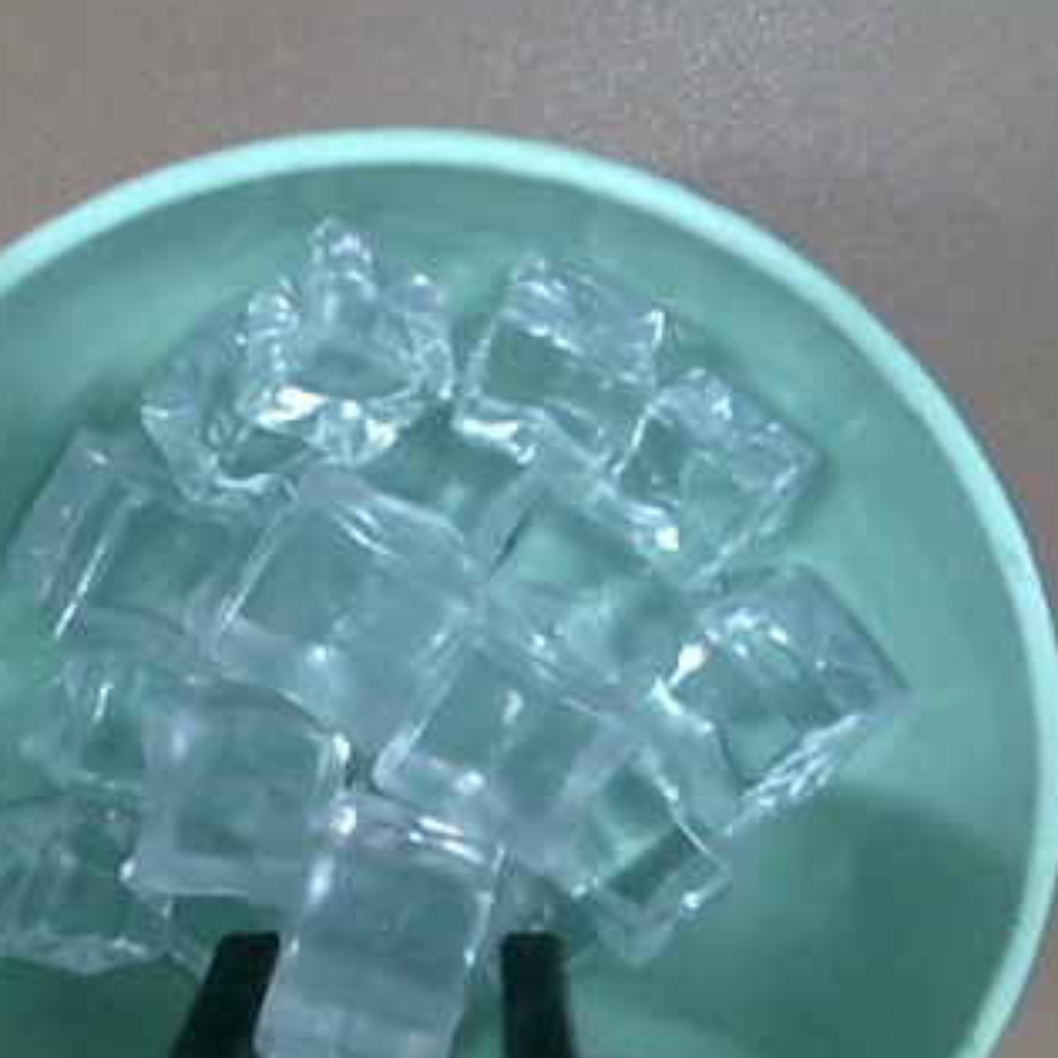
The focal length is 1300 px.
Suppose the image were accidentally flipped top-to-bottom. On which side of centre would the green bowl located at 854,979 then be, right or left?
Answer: Right
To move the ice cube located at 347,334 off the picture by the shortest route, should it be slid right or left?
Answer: Left
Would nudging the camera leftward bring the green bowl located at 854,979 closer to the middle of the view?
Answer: No
